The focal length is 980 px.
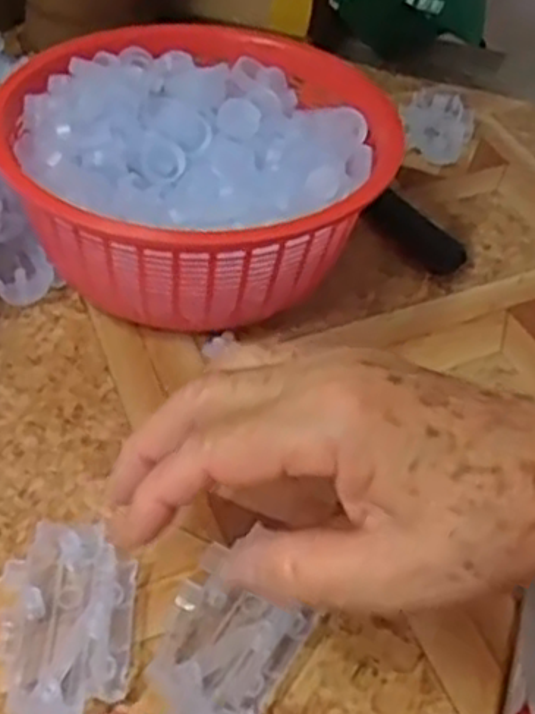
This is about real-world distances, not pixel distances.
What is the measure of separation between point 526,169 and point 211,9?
252 millimetres

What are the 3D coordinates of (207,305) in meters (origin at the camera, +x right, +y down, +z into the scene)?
(-0.026, -0.022, 0.424)

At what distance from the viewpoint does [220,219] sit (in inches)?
16.91

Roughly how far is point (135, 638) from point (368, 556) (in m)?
0.100

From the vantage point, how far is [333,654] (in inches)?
13.57

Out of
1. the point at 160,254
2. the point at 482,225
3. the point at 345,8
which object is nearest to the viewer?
the point at 160,254

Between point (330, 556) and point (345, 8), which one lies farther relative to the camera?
point (345, 8)

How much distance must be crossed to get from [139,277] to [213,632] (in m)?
0.148

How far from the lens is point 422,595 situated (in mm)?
282

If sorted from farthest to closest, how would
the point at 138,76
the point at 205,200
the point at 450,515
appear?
the point at 138,76 → the point at 205,200 → the point at 450,515

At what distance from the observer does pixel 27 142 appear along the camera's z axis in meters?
0.458

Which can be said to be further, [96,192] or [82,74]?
[82,74]

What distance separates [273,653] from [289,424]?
92mm

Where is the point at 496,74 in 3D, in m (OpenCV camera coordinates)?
(0.169, -0.210, 0.725)

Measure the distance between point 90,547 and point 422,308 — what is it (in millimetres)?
215

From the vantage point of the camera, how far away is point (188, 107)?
487 mm

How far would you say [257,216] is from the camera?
0.430 m

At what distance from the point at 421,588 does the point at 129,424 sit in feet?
0.559

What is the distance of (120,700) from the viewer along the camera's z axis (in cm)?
32.2

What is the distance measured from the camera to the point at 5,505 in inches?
14.80

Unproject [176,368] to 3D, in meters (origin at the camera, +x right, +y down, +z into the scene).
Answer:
(-0.041, 0.005, 0.441)

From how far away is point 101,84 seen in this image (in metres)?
0.478

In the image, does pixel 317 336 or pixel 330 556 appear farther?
pixel 317 336
